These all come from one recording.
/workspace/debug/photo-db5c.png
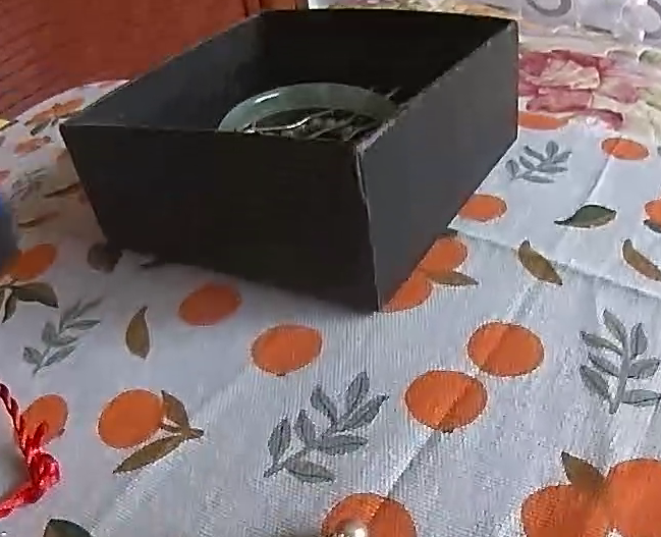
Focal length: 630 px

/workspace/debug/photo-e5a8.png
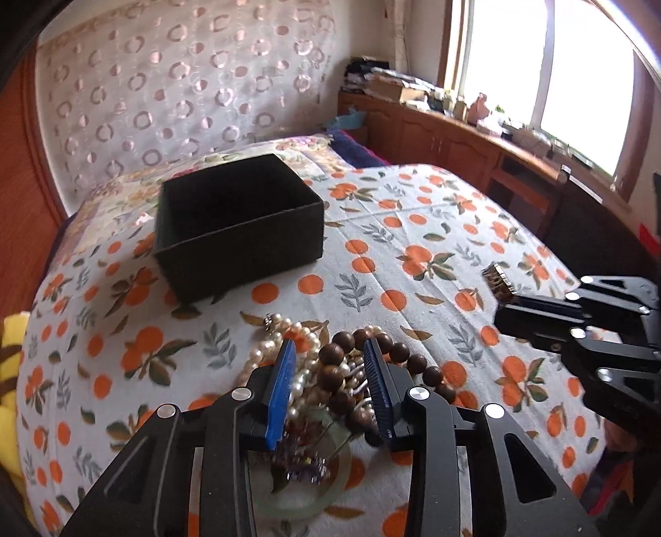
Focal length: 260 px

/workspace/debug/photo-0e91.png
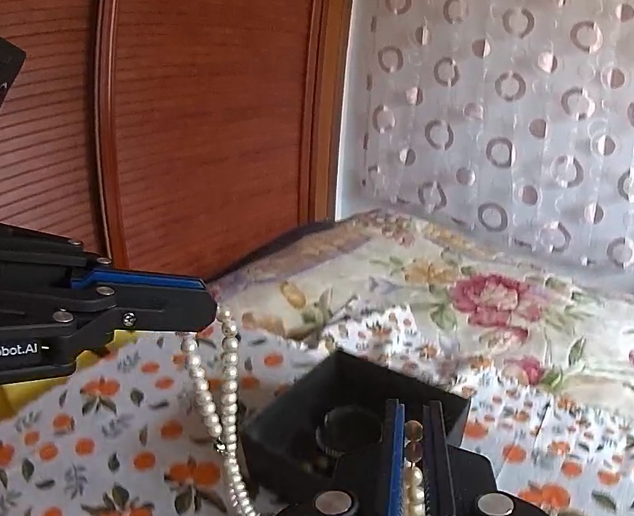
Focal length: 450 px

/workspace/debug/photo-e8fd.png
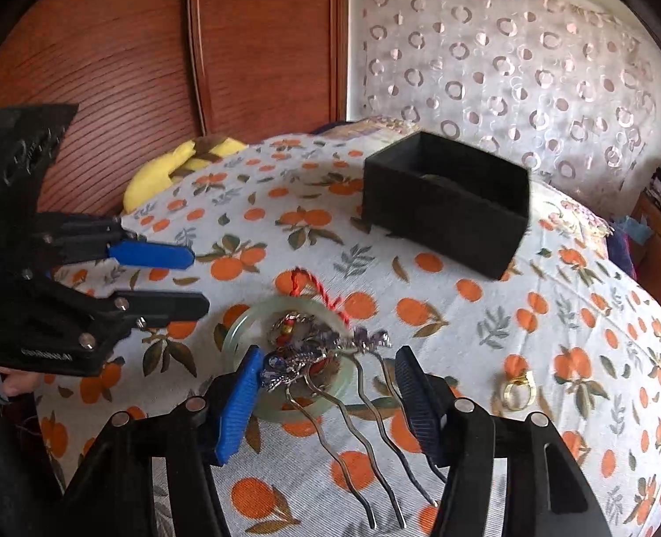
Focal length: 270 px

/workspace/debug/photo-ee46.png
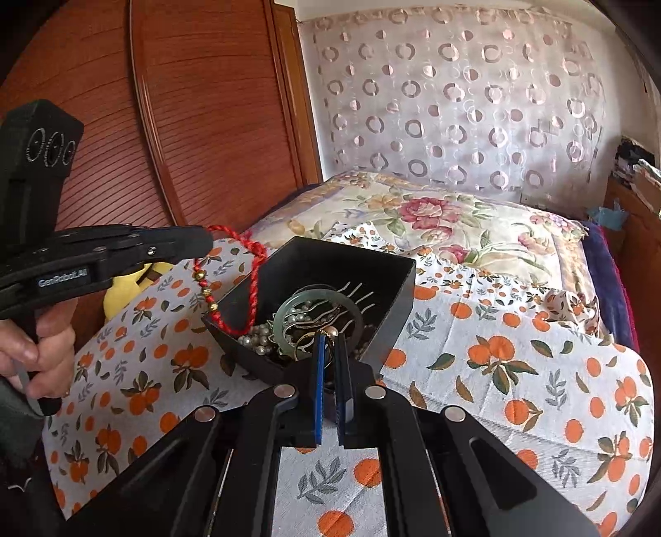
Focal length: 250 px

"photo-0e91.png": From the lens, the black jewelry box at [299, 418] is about 13.7 inches away.
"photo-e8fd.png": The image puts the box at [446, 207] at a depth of 6.7 inches.
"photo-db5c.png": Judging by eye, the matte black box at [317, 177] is 6.4 inches from the camera.
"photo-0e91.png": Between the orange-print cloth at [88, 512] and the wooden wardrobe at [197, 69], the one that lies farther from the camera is the wooden wardrobe.
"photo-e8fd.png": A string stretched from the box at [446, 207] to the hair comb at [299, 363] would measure 5.4 inches.
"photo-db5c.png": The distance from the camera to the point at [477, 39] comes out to 9.3 inches.
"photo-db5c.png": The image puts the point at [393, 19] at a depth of 10.0 inches.
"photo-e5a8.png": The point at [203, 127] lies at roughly 60.8 inches from the camera.
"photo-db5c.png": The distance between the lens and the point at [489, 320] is 7.0 inches.
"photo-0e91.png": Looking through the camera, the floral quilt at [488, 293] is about 44.8 inches away.
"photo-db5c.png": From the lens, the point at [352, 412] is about 6.2 inches away.
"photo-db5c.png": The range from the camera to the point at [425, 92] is 6.8 inches.
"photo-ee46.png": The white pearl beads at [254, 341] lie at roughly 7.8 inches from the camera.
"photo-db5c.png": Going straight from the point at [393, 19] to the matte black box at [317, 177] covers 5.1 inches.
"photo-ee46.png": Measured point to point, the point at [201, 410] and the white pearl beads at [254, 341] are 5.3 inches apart.
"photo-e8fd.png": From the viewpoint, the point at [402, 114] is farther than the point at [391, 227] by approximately 64.5 inches.
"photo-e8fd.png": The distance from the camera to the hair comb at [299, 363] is 4.8 inches.
